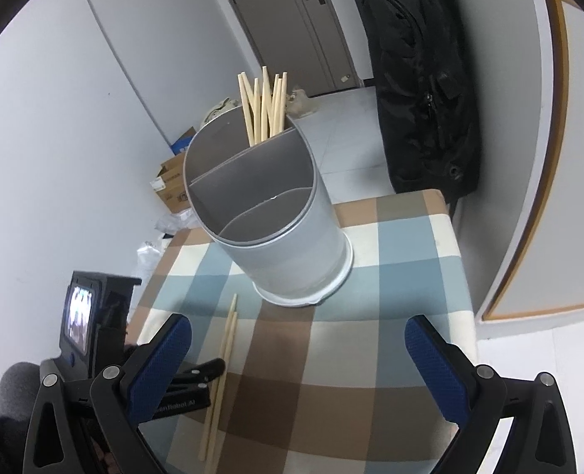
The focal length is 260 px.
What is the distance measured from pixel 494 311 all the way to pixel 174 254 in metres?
0.607

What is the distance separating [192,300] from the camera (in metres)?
0.320

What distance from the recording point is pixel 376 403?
0.162 m

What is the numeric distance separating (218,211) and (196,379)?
0.484 ft

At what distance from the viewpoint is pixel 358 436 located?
0.147m

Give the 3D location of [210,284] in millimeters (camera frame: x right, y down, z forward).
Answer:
(-109, 64, 330)

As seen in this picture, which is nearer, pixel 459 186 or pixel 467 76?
pixel 467 76

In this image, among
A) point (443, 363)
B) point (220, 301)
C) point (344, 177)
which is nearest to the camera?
point (443, 363)

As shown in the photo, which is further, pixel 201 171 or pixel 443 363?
pixel 201 171

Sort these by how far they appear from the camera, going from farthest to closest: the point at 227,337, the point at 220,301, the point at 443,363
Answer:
the point at 220,301 → the point at 227,337 → the point at 443,363

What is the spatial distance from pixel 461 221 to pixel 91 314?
26.56 inches

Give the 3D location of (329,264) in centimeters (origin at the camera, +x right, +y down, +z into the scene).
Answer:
(3.4, 2.5, 23.1)

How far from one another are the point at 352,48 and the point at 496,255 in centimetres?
226.7

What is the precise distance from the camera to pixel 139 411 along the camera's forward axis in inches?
2.23

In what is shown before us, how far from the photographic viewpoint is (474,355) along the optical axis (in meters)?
0.151

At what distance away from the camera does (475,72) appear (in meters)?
0.238

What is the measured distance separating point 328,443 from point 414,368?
92mm

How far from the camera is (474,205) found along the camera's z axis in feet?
1.314

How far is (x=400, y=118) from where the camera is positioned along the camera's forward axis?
326 millimetres

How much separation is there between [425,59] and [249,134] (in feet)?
0.787

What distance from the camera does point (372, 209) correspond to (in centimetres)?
31.4

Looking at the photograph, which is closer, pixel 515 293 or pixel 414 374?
pixel 414 374

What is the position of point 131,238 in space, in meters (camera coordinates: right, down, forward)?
(-0.751, 0.005, 1.027)
